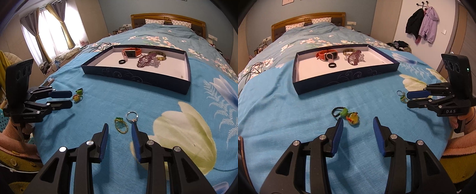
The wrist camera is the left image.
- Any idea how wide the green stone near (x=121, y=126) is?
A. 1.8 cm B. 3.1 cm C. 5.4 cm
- A.
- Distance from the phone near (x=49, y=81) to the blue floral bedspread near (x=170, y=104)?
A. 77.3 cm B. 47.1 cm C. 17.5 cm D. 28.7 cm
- B.
